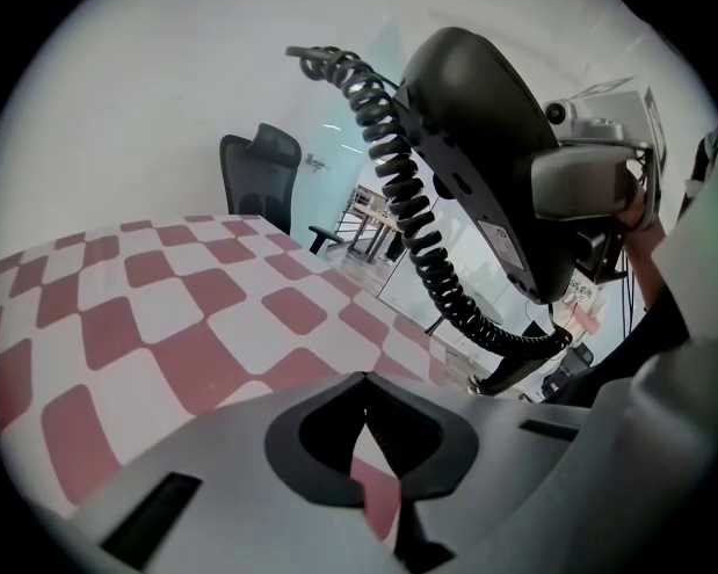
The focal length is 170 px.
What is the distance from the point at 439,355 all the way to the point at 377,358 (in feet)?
0.481

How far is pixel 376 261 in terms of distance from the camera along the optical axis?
3194 mm

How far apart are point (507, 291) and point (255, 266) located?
2.318 m

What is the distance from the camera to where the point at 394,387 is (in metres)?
0.085

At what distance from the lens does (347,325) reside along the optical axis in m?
0.263

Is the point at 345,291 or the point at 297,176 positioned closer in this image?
the point at 345,291

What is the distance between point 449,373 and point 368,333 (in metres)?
1.927

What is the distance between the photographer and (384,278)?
272.5cm

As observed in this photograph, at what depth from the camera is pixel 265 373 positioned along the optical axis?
0.490ft

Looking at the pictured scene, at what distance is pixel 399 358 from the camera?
0.251 meters

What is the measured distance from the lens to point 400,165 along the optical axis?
72 mm

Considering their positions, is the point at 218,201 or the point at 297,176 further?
the point at 297,176

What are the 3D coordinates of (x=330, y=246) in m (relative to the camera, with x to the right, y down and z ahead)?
(-0.468, -0.655, 2.757)

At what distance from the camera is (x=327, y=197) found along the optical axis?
1521mm

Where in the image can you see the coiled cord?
[411,209]

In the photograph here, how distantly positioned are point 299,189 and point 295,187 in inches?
2.13

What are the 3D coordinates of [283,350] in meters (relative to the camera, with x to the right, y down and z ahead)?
(-0.084, 0.071, 0.181)

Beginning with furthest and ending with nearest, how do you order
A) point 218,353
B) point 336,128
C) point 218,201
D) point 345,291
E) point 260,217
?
point 336,128
point 218,201
point 260,217
point 345,291
point 218,353
